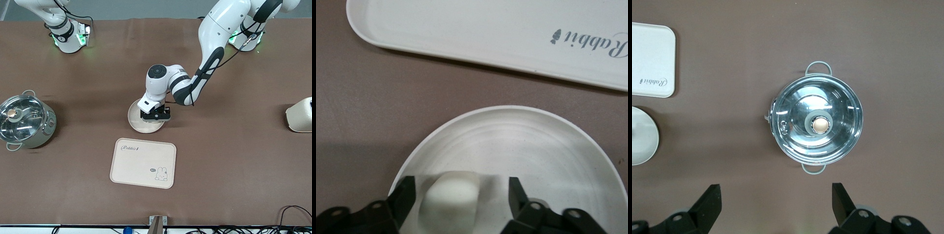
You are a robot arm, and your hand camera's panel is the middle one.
How far off is the surface at column 591, row 224 from the plate seen at column 535, row 146? Give it in millimeters. No need to be exact.
Around 76 millimetres.

Check if the bun seen at column 450, row 195 is closer to camera than the plate seen at column 535, row 146.
Yes.

Guess how far the surface at column 496, row 77 is from the lens. Give it in millimeters. No need to be exact.
Around 177 millimetres.

